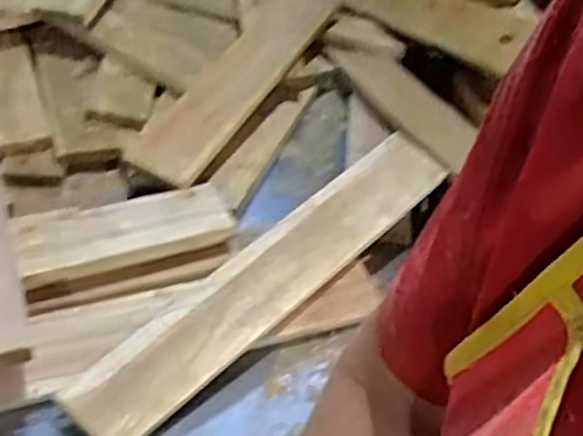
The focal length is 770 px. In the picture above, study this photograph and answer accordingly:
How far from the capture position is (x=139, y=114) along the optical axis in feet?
3.544

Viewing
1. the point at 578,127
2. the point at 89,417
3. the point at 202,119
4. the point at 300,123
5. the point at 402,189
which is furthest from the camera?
the point at 300,123

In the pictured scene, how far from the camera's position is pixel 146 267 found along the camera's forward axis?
2.640ft

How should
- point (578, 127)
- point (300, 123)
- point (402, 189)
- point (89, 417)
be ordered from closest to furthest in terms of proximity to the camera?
point (578, 127) → point (89, 417) → point (402, 189) → point (300, 123)

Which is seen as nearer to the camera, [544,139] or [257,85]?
[544,139]

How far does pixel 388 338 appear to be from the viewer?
15.59 inches

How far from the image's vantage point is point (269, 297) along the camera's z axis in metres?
0.783

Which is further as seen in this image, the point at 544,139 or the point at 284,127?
the point at 284,127

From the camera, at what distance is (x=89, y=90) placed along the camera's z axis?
1.095 m

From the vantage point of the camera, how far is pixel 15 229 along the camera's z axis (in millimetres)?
783

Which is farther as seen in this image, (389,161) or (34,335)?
(389,161)

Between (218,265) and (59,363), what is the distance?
20.1 cm

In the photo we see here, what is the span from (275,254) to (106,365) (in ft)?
0.694

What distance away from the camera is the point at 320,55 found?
119.1 centimetres

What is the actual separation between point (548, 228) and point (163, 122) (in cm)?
81.8

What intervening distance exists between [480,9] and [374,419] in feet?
2.714

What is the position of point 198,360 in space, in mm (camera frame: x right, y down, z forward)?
(-89, 136, 728)

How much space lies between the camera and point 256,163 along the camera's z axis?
104.3 cm

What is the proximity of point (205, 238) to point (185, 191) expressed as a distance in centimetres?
8.1

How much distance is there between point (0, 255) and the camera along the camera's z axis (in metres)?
0.748

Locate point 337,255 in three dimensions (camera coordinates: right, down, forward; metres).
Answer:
(0.049, 0.041, 0.839)

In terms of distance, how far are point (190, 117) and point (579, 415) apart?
32.85 inches

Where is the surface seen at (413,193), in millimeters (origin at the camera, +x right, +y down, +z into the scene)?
(140, -28, 902)
